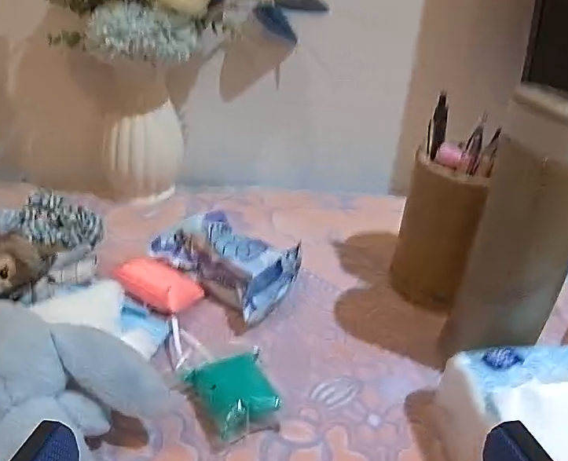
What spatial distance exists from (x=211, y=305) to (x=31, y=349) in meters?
0.164

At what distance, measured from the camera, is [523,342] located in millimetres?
289

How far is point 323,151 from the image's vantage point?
0.574 m

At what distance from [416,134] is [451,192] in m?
0.248

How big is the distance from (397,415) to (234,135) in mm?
380

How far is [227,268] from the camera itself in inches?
13.81

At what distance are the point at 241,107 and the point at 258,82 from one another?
36 millimetres

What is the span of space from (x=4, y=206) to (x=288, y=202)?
318 mm

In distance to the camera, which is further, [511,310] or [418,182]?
[418,182]

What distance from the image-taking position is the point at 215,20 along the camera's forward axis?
0.442m

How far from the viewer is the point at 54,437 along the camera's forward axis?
0.091 meters

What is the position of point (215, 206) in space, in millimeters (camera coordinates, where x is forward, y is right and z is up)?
(505, -71, 26)

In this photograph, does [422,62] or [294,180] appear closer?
[422,62]

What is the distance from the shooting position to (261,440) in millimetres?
263

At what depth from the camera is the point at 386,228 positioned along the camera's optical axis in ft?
1.612

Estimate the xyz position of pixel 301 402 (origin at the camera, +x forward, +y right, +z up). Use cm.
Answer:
(29.1, 1.1, -10.8)

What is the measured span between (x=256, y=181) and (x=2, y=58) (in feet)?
1.172

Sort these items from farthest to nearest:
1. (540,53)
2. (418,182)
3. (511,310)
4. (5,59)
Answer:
(5,59) → (540,53) → (418,182) → (511,310)

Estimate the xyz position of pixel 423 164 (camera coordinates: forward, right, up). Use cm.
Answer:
(35.0, 10.4, 5.1)

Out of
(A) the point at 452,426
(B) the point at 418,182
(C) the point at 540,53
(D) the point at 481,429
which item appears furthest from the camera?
(C) the point at 540,53

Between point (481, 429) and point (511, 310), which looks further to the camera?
point (511, 310)

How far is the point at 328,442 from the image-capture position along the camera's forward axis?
0.867 ft

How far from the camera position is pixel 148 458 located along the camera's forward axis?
244 mm
